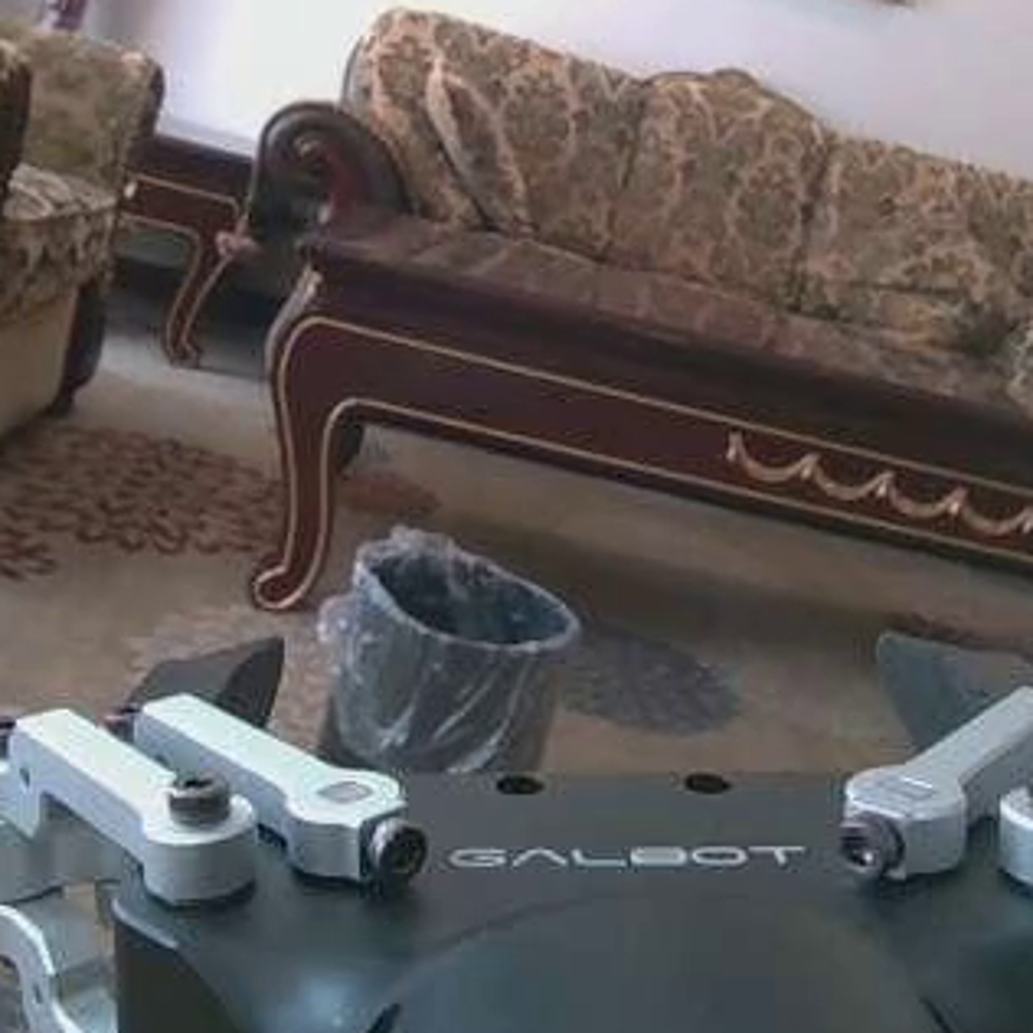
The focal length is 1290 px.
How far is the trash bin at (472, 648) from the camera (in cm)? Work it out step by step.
Actual span ≈ 22.6 cm
Opposite edges: (328, 648), (570, 648)
Span in pixels = 570 − 328 = 242 px
Distance from the camera = focal length × actual span / span in pixels = 1290 × 22.6 / 242 = 120.5 cm
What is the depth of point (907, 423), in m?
1.752
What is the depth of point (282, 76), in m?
3.661
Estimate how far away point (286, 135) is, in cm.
277.6
